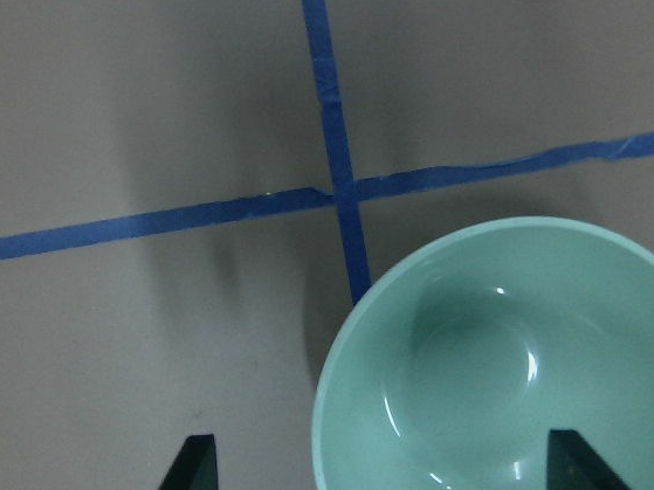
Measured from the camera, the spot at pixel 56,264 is 24 cm away.
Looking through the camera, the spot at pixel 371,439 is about 22 cm away.
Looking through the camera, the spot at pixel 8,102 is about 23 cm away.
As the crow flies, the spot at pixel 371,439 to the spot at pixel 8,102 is 21 cm.
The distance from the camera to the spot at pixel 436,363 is 24 cm.
